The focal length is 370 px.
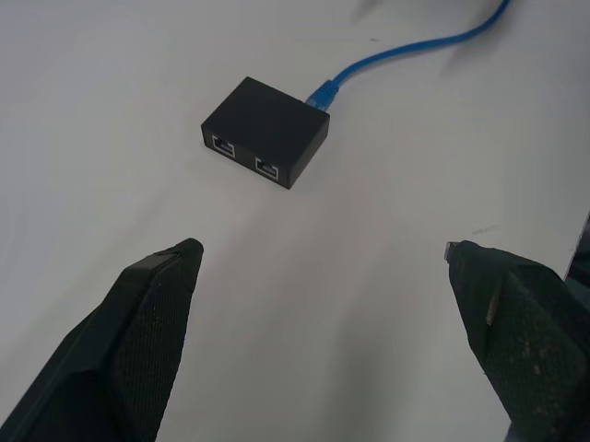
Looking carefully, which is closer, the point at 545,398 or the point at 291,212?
the point at 545,398

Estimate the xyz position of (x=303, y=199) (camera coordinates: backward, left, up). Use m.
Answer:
(-0.183, -0.004, 0.012)

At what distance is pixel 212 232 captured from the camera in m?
0.172

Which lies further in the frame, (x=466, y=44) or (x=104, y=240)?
(x=466, y=44)

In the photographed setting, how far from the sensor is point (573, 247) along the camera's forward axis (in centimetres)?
18.2

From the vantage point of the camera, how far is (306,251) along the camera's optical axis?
171 mm

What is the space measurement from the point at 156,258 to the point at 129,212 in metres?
0.099

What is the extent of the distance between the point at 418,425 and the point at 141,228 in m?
0.145

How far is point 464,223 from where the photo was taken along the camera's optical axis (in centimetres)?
18.1

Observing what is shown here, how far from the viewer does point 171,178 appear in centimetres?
18.3

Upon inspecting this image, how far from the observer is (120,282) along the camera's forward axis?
7.3 cm

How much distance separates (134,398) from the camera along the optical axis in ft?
0.206

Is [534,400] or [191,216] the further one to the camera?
[191,216]

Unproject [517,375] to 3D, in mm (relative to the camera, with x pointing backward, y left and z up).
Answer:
(-68, -42, -29)

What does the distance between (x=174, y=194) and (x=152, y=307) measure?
117 mm

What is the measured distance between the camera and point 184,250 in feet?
0.310

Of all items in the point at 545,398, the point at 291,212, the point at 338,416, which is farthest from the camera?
the point at 291,212

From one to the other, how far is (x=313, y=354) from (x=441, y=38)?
219 millimetres

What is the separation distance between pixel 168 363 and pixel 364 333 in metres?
0.097

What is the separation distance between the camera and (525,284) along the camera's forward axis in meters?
0.068

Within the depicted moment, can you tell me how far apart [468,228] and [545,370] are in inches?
5.01

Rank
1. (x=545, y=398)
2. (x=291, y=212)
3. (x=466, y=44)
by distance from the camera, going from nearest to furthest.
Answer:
(x=545, y=398)
(x=291, y=212)
(x=466, y=44)

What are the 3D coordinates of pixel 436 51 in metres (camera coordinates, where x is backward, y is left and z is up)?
(-0.235, -0.092, 0.112)
